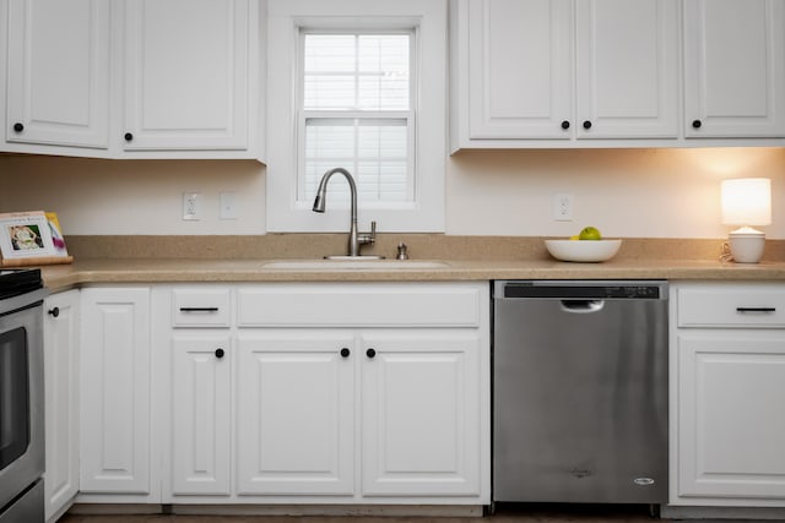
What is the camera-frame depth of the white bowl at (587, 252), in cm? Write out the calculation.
Opposite edges: (544, 246), (621, 246)
Real size across the line of sight ~ 29.6 cm
Apparent size = 621 - 544 = 77 px
Focal length ~ 570 px
Distance from the camera = focal length * real size / apparent size = 570 * 29.6 / 77 = 219.1 cm
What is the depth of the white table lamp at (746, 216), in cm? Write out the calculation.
Opposite edges: (746, 178), (747, 263)
Real size across the line of sight ~ 36.0 cm
Apparent size = sqrt((747 - 746)**2 + (263 - 178)**2) = 85 px
Distance from the camera = focal length * real size / apparent size = 570 * 36.0 / 85 = 241.4 cm
